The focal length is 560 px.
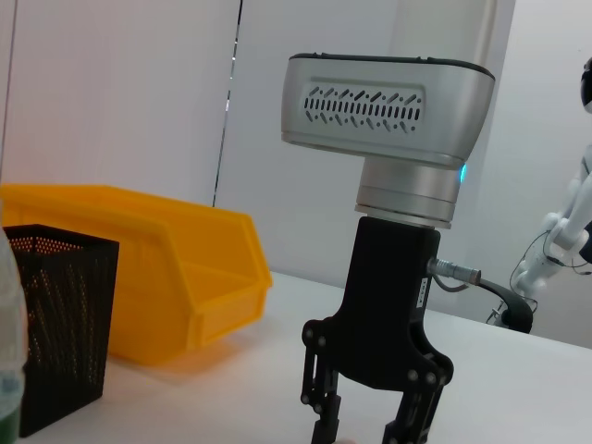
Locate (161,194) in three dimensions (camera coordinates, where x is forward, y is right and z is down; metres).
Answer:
(0.794, -0.180, -0.041)

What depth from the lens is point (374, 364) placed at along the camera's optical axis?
0.281m

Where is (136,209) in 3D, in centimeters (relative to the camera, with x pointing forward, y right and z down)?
(57.9, -15.7, -1.5)

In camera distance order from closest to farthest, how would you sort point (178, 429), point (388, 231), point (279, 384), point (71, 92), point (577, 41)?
point (388, 231), point (178, 429), point (279, 384), point (71, 92), point (577, 41)

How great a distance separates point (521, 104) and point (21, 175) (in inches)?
85.79

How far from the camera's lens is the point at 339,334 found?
0.290m

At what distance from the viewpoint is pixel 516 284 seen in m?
1.952

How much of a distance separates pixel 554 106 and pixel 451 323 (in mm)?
1878

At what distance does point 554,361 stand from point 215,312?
414 mm

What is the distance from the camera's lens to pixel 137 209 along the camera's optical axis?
57.9cm

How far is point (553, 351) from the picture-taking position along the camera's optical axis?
2.214ft

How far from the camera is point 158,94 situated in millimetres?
747

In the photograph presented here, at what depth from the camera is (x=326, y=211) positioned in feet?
2.834

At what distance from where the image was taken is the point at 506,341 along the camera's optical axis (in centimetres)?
68.6

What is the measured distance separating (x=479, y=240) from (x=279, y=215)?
5.701ft

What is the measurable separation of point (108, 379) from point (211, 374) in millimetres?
80

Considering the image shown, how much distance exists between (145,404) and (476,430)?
24.6cm

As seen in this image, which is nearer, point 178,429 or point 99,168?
point 178,429

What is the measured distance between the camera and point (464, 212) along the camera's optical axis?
2.630 feet

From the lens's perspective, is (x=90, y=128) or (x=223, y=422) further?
(x=90, y=128)

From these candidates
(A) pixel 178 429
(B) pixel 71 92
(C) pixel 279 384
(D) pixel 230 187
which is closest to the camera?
(A) pixel 178 429

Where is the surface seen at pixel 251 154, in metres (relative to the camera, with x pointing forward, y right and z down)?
(0.900, -0.062, -0.111)
